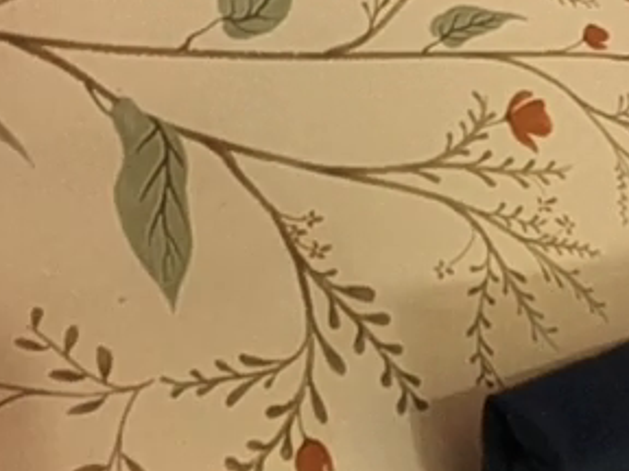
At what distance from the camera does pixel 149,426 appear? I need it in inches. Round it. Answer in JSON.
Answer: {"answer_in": 5}
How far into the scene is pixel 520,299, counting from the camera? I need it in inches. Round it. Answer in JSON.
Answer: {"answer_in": 7}
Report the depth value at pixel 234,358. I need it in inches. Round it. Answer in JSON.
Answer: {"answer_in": 6}
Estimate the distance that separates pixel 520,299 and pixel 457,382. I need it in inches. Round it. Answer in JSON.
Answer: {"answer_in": 1}
